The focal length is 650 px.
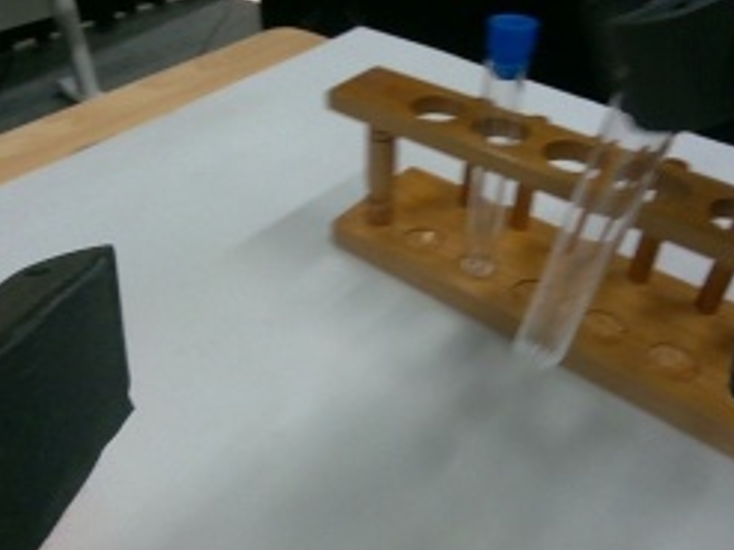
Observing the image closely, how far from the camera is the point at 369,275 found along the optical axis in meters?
0.31

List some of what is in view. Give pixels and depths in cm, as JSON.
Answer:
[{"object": "wooden rack", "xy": [690, 295], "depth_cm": 28.0}]

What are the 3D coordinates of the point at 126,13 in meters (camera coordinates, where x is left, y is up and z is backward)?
(0.824, 0.896, -2.171)

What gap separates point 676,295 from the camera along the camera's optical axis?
28.0cm

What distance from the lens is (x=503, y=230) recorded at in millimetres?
314

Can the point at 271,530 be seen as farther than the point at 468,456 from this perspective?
No

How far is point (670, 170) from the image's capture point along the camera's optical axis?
227mm

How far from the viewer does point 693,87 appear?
0.11m

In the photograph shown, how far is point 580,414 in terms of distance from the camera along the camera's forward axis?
253mm

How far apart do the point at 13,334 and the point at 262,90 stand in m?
0.42

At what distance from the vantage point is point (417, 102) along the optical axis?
0.27m

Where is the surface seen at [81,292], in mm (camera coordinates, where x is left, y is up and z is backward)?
(33, -2, -75)

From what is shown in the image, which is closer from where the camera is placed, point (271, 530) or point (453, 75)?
point (271, 530)

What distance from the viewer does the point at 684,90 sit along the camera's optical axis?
0.361 ft

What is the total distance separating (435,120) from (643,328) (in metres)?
0.12

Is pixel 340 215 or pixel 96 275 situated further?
pixel 340 215

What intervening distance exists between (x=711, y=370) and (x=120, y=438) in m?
0.23

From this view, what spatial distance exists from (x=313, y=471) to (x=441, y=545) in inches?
2.02
